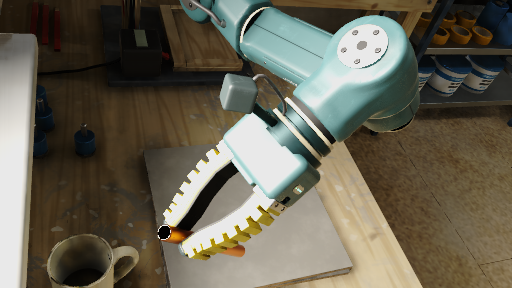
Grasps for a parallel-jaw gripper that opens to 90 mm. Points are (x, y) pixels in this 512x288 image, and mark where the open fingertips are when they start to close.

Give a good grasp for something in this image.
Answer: [[67, 138], [101, 136]]

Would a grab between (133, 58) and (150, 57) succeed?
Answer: No

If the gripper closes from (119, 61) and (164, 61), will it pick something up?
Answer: Yes

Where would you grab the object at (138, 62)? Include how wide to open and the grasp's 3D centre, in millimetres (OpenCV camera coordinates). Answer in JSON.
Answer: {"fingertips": [[119, 59], [162, 54]], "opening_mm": 90, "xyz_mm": [-239, -182, 934]}

